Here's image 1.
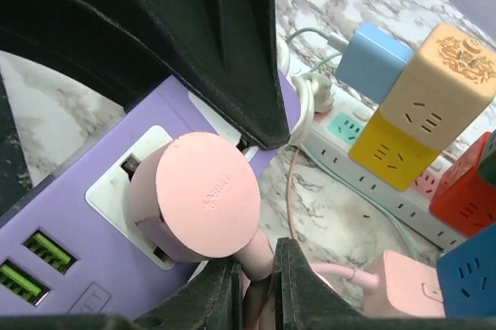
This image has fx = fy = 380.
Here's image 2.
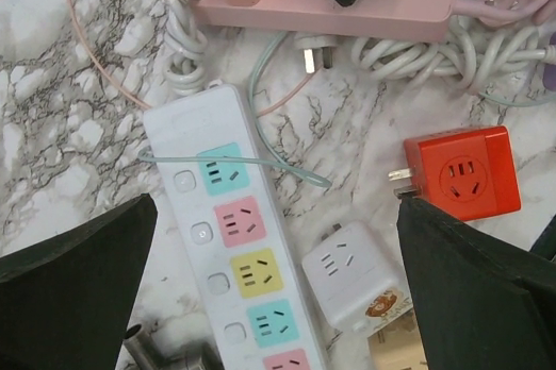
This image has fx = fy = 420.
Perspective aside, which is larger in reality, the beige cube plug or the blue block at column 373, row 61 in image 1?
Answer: The beige cube plug.
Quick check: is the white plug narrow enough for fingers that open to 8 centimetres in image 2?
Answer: Yes.
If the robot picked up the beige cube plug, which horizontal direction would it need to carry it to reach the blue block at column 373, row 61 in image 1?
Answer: Left.
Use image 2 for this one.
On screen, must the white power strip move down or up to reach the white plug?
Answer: Down.
